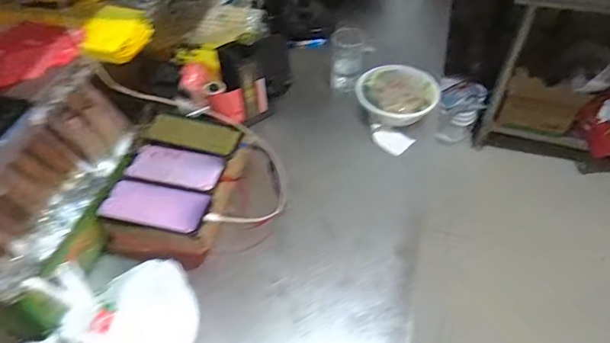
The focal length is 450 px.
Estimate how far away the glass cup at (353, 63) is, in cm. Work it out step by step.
Edge pixels: (348, 25), (348, 92)
Real span across the line of sight ≈ 14.7 cm
Span in pixels = 92 - 25 = 67 px
Distance = focal length * real span / span in pixels = 450 * 14.7 / 67 = 98.7 cm
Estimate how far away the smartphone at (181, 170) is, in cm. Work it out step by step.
Edge pixels: (134, 159), (221, 176)
Real span across the line of sight ≈ 14.1 cm
Span in pixels = sqrt((221 - 134)^2 + (176 - 159)^2) = 89 px
Distance = focal length * real span / span in pixels = 450 * 14.1 / 89 = 71.3 cm
